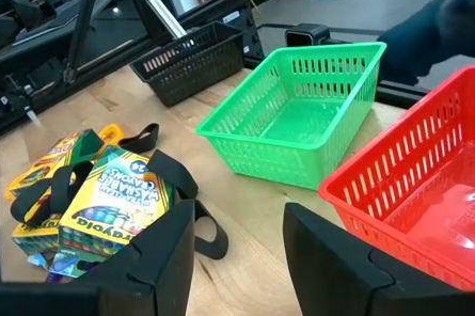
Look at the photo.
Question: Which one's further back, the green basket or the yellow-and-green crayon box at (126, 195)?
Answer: The green basket is more distant.

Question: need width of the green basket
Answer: It's about 18.4 centimetres across.

